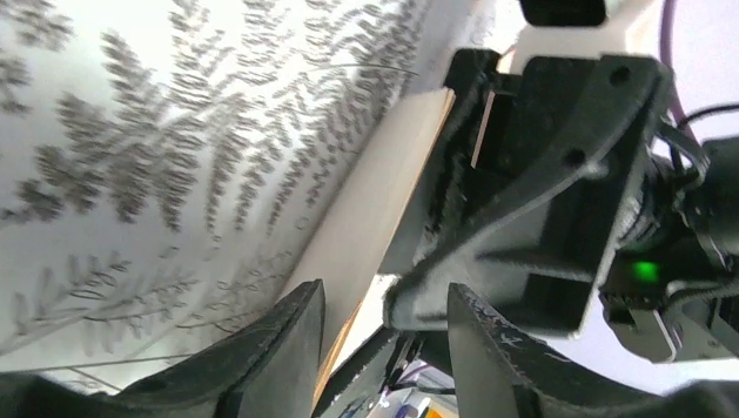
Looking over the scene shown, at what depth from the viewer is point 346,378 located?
366 mm

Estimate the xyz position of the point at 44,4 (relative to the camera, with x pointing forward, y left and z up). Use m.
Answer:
(0.069, 0.043, 0.027)

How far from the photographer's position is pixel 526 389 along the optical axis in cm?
7.1

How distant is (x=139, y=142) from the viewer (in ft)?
0.31

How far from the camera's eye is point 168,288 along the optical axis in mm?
122

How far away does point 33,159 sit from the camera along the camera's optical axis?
0.08 meters

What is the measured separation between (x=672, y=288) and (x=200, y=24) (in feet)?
0.87

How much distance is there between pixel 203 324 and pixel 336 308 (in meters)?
0.04

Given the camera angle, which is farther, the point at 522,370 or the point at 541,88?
the point at 541,88

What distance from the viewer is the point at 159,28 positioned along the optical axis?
87 millimetres

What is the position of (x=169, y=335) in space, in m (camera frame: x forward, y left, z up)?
(0.131, 0.051, -0.033)

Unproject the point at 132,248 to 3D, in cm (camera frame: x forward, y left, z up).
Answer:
(10.4, 4.8, -0.8)

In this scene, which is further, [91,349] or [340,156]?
[340,156]

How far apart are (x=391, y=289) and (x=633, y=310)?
18.7cm

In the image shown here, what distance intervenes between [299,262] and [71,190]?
0.339ft

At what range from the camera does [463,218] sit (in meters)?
0.23

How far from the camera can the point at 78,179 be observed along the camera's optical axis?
0.09 meters

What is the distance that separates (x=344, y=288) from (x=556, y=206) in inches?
3.30

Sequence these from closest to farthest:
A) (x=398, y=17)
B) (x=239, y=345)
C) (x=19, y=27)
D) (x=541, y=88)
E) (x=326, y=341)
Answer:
(x=19, y=27)
(x=239, y=345)
(x=326, y=341)
(x=398, y=17)
(x=541, y=88)

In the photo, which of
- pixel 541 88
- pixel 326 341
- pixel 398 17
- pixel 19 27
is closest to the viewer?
pixel 19 27

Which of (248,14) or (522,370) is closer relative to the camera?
(522,370)

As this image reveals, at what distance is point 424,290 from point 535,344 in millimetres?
59

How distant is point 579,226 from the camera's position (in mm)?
183
